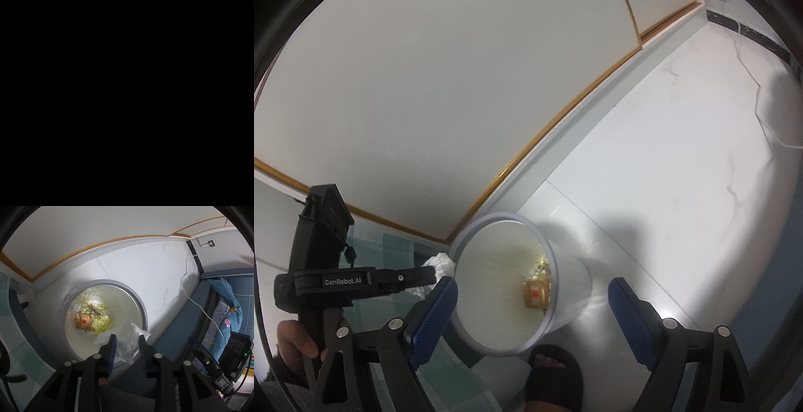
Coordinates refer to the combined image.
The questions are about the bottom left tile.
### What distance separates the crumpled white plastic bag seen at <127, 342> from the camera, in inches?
4.5 in or so.

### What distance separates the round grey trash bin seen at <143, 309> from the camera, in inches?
10.8 in or so.

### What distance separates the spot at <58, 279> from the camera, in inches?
11.2 in or so.

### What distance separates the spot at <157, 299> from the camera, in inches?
20.2 in or so.

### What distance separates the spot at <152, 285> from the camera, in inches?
19.7 in or so.

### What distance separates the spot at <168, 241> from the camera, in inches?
22.8 in or so.

